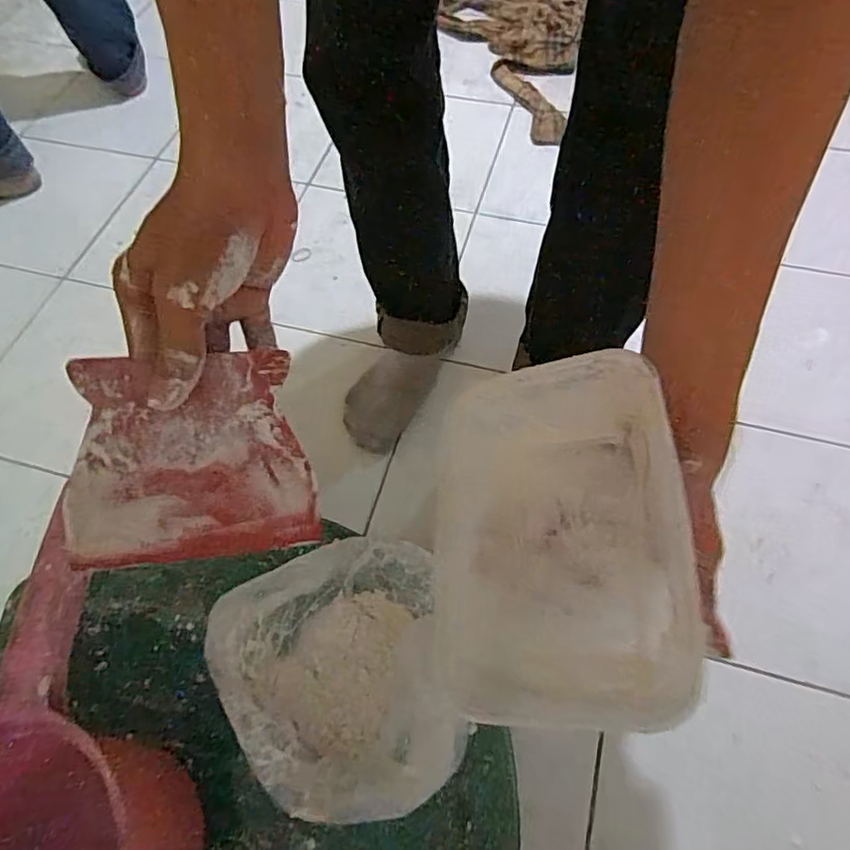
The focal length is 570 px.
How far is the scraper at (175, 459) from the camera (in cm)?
29.6
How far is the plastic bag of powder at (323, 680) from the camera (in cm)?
32.2
